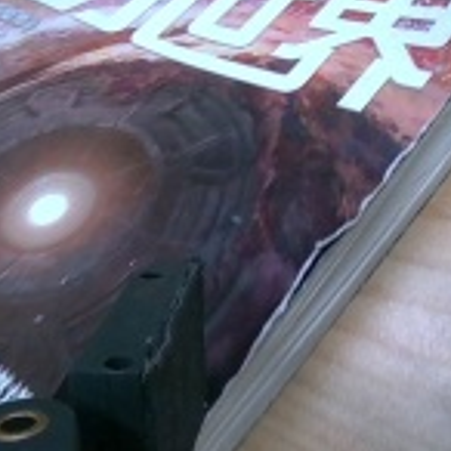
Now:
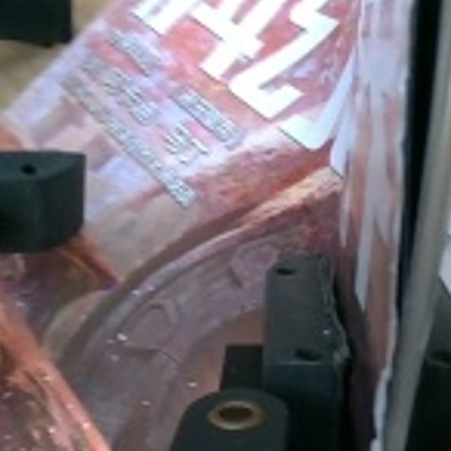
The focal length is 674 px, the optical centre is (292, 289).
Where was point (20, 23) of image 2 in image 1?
moved
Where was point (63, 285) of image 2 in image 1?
out of view
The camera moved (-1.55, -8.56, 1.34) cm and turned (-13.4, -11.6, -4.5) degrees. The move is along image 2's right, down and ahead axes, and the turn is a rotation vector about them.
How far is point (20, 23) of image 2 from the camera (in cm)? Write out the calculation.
Match in image 1: it moved, so can't triangulate
Depth ≈ 18.7 cm
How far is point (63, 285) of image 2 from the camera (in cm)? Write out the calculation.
Match in image 1: out of view, so can't triangulate
Depth ≈ 16.4 cm
